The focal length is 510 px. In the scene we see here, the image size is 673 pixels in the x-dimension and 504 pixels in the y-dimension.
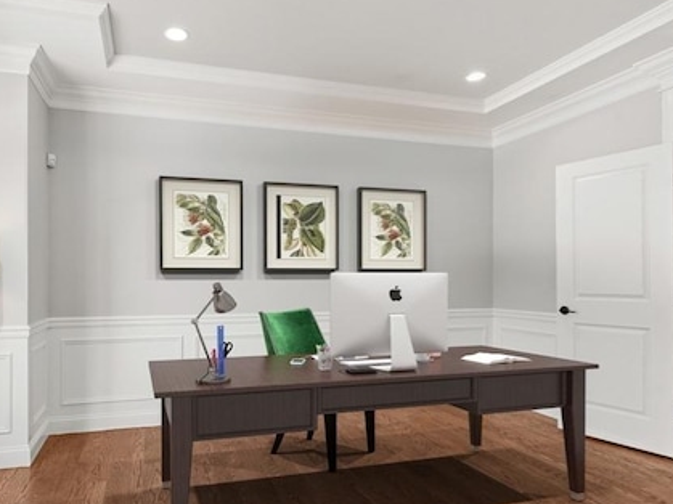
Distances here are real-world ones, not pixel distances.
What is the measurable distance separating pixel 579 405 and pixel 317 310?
225 centimetres

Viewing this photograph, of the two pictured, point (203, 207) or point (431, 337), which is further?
point (203, 207)

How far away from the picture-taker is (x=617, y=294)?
385 cm

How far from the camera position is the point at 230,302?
7.50 ft

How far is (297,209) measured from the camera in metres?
4.39

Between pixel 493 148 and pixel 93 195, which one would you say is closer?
pixel 93 195

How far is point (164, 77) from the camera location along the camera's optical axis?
3.63 metres

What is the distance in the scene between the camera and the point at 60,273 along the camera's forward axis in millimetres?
3672

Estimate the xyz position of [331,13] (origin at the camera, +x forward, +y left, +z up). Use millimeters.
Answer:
(3073, 40, 1377)

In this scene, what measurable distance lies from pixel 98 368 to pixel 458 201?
11.6 ft

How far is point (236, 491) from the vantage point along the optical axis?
2682 millimetres

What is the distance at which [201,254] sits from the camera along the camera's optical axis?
403 centimetres

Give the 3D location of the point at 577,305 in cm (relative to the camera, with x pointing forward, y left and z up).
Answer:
(410, -181, -42)

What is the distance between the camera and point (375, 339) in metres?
2.47

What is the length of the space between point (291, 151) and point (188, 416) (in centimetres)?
289

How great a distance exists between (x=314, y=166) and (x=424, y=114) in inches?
42.0

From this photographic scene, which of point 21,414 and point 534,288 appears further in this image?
point 534,288

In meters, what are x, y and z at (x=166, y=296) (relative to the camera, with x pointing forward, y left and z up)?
(3.96, 1.36, -0.35)

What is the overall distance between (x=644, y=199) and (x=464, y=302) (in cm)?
179

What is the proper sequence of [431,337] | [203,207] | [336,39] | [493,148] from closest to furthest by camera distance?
[431,337]
[336,39]
[203,207]
[493,148]

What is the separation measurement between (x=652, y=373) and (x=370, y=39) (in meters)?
2.89

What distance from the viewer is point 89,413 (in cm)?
368

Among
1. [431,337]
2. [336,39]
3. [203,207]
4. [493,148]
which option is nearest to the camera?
[431,337]
